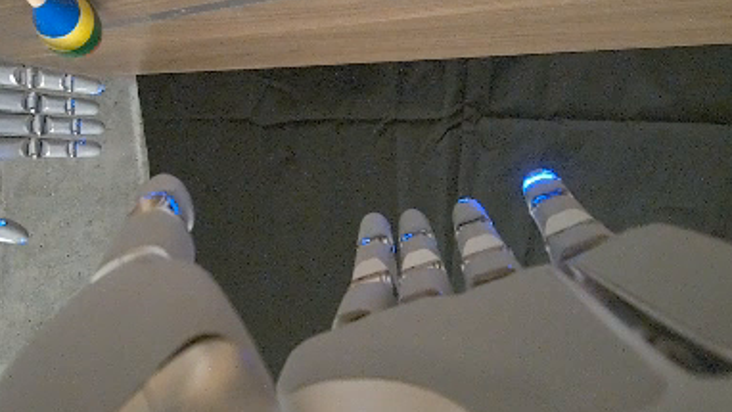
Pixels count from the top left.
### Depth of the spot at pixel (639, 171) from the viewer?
About 59.3 cm

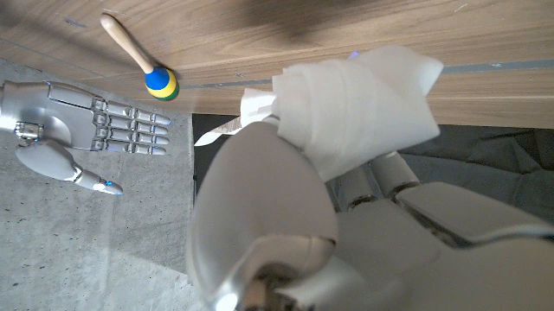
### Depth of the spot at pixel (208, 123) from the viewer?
About 90.6 cm

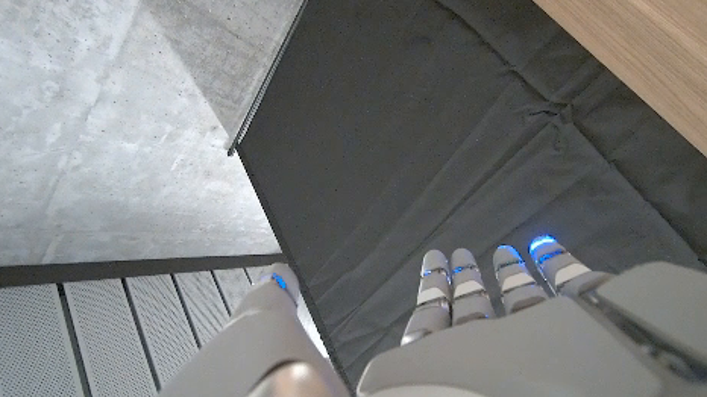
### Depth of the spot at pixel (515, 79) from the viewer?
About 63.9 cm

